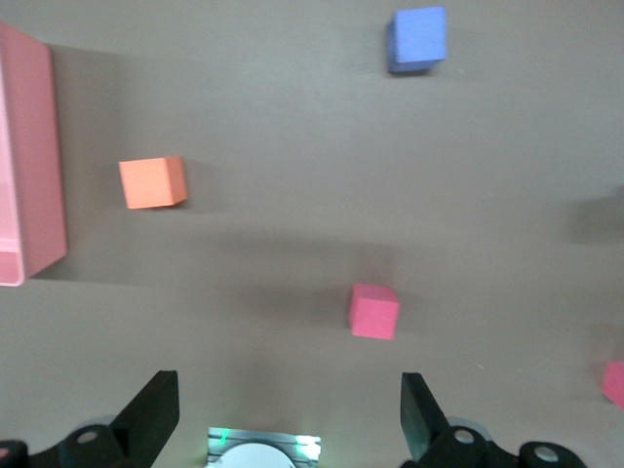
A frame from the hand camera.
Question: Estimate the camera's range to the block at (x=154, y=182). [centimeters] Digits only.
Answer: 49.2

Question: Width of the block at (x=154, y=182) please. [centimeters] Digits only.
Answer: 8.1

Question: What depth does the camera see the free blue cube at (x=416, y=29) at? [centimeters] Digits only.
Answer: 44.8

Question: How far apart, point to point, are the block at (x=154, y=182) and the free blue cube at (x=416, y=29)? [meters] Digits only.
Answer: 0.378

